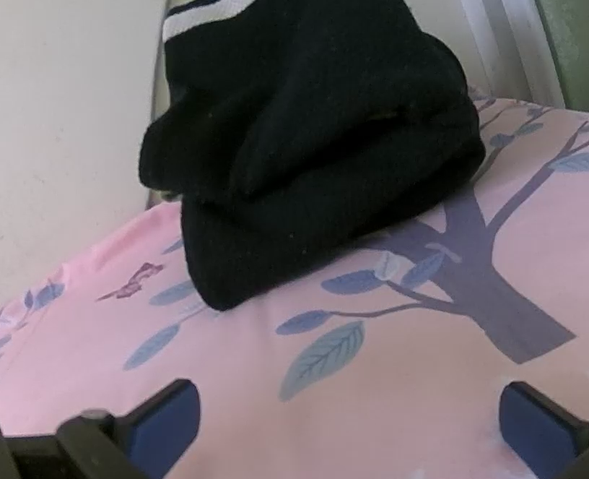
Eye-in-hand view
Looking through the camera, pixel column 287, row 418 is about 7.8 inches away.
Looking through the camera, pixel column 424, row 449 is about 6.1 inches away.
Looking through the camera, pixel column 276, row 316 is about 10.7 inches away.
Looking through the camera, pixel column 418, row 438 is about 6.3 inches away.
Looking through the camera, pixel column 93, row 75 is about 20.0 inches away.
